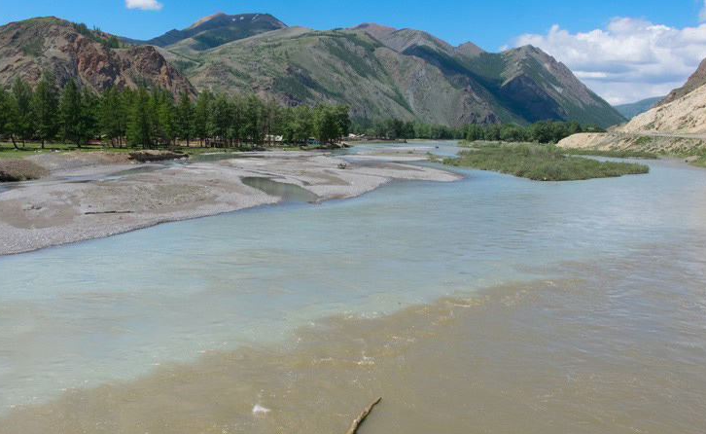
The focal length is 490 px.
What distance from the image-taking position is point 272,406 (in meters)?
10.4

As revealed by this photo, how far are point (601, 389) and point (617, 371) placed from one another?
50.3 inches

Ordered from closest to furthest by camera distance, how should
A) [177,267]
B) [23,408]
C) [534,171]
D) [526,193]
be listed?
[23,408] < [177,267] < [526,193] < [534,171]

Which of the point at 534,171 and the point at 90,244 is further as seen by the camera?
the point at 534,171

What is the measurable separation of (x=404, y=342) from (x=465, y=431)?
402 centimetres

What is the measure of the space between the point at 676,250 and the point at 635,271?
20.1 feet

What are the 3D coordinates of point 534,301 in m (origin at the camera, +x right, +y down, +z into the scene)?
(6.18, 2.86, 17.96)

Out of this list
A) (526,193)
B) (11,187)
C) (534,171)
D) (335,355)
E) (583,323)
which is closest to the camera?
(335,355)

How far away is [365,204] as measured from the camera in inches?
1571

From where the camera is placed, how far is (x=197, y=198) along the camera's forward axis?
38017 millimetres

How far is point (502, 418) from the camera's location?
416 inches

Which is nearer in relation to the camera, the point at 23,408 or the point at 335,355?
the point at 23,408

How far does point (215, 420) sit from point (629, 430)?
814 cm

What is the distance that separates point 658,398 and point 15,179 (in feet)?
190

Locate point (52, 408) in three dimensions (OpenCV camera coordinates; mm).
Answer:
(-6144, 3896, 9683)

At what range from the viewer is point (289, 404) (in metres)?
10.5

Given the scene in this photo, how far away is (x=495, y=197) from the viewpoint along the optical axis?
4690cm

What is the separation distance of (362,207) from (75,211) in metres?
20.3

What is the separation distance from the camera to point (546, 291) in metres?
19.1

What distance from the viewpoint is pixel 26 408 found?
31.5 feet

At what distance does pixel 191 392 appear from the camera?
420 inches

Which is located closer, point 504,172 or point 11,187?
point 11,187

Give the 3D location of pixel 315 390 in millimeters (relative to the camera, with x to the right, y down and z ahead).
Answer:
(-867, 3825, 11102)
